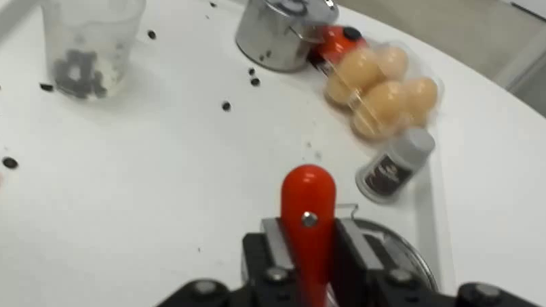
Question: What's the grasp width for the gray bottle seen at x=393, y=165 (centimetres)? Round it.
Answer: 4 cm.

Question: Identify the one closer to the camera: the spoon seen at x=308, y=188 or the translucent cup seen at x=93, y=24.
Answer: The spoon.

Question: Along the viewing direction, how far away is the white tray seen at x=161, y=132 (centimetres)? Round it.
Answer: 43 cm.

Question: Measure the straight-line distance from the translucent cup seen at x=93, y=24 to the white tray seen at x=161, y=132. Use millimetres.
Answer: 104 mm.

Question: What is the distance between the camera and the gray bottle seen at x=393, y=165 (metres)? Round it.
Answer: 0.43 m.

